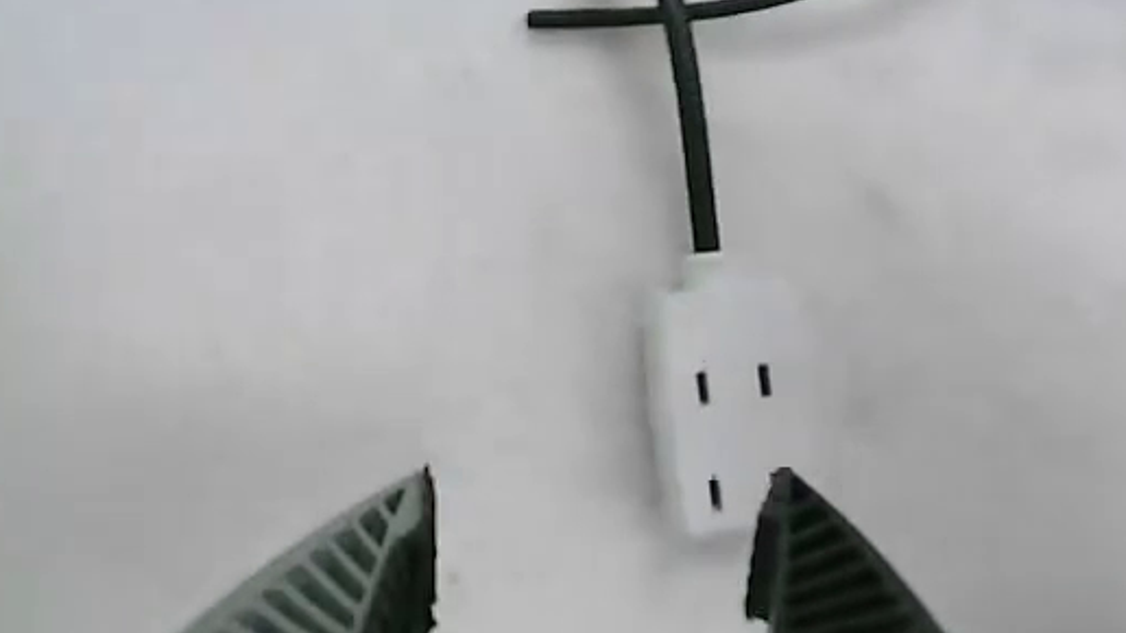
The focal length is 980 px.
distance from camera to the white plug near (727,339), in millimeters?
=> 208 mm.
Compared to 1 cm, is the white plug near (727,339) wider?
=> Yes.
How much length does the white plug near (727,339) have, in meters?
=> 0.058 m.
